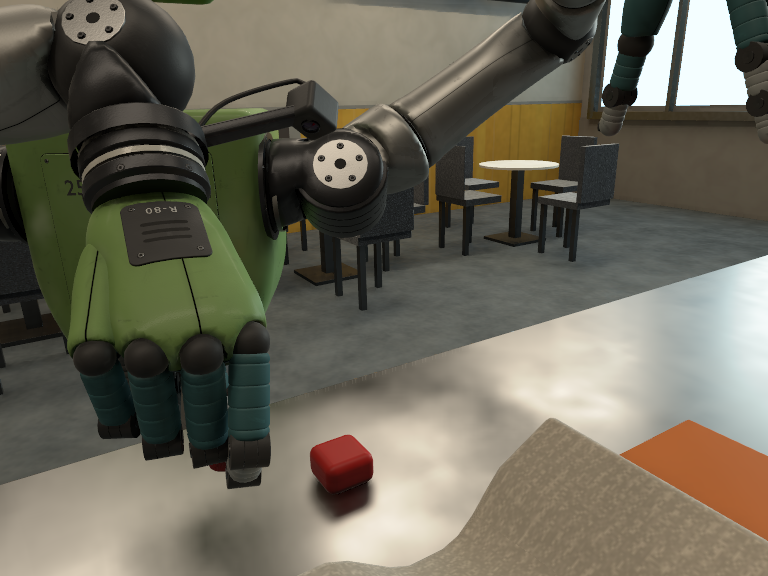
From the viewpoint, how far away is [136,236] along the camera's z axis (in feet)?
0.788

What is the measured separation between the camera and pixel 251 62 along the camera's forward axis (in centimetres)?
548.3

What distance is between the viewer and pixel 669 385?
47.6cm

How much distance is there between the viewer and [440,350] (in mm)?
3136

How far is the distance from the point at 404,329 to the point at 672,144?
212.71 inches

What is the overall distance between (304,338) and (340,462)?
9.953 ft

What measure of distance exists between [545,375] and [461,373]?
7.5cm

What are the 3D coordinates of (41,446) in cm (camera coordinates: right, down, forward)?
(-144.0, 66.6, 231.8)

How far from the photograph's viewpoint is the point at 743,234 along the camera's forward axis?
5629mm

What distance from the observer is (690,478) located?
28.3cm

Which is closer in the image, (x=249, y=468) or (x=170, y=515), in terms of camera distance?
(x=249, y=468)

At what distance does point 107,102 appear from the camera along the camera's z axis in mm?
257

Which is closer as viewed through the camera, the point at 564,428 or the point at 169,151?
the point at 169,151

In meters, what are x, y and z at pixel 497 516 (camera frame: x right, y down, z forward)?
(0.060, 0.120, 0.290)

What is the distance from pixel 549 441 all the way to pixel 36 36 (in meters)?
0.332

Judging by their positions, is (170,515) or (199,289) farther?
(170,515)

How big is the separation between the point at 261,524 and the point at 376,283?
153.60 inches

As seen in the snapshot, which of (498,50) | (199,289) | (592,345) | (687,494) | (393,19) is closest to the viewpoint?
(199,289)

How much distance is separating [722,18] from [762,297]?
23.480 ft

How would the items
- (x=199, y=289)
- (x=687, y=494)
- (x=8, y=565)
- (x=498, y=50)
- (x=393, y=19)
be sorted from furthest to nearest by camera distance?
(x=393, y=19), (x=498, y=50), (x=8, y=565), (x=687, y=494), (x=199, y=289)

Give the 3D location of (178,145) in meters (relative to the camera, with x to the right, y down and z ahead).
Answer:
(-0.100, -0.069, 0.268)

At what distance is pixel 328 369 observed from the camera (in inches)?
115.75

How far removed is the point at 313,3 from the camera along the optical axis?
5.653 m
